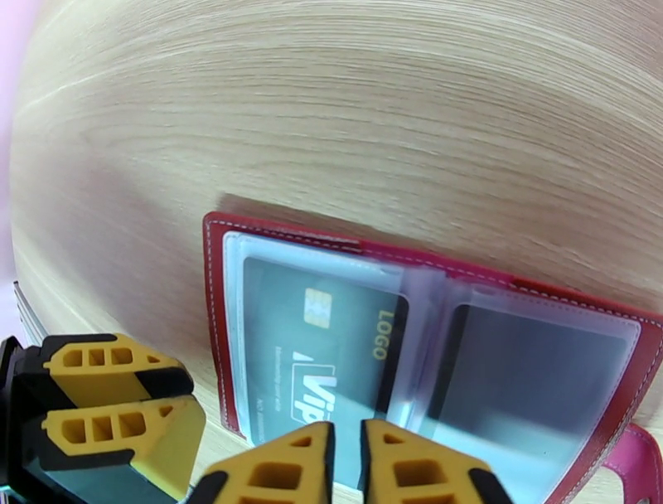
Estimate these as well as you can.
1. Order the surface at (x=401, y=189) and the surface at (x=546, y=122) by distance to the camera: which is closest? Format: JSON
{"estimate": "surface at (x=546, y=122)"}
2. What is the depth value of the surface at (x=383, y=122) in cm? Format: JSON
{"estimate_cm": 9.1}
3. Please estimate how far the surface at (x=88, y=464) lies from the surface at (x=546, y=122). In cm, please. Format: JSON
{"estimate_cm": 16.3}
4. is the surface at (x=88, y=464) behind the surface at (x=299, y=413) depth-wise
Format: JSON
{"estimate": false}
